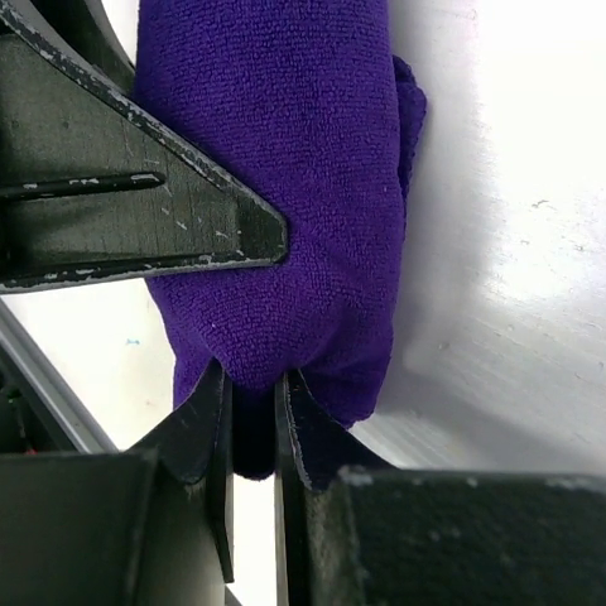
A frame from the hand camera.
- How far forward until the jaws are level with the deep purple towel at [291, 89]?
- around 0.038 meters
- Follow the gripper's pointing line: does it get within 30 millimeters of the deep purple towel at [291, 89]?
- no
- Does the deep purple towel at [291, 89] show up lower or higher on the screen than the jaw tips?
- higher
